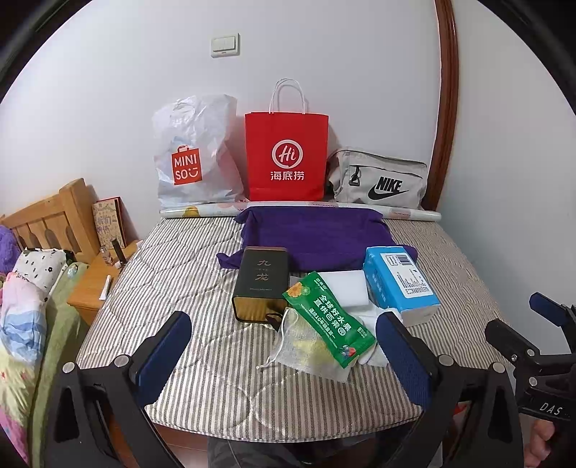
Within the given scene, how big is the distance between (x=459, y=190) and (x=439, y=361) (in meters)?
0.856

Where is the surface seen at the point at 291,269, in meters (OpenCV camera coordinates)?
(0.014, 0.037, 0.420)

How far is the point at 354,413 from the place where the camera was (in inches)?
8.59

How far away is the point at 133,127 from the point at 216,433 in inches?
34.56

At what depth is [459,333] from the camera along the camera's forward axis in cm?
29.9

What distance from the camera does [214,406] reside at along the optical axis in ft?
0.728

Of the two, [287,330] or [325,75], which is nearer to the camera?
[287,330]

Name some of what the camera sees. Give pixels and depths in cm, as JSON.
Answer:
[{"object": "mattress", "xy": [172, 273], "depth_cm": 41.6}]

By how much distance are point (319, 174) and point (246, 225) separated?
27.9 cm

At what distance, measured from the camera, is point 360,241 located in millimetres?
510

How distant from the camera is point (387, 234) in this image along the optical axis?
496 millimetres

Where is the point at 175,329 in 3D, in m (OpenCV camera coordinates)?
(-0.049, 0.036, 0.086)

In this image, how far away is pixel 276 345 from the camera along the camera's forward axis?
282mm

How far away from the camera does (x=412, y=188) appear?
60.6 centimetres

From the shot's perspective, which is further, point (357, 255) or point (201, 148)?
point (201, 148)

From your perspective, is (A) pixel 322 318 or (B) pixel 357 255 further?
(B) pixel 357 255

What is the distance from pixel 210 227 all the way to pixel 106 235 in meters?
0.591

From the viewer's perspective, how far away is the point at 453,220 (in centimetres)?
67.0
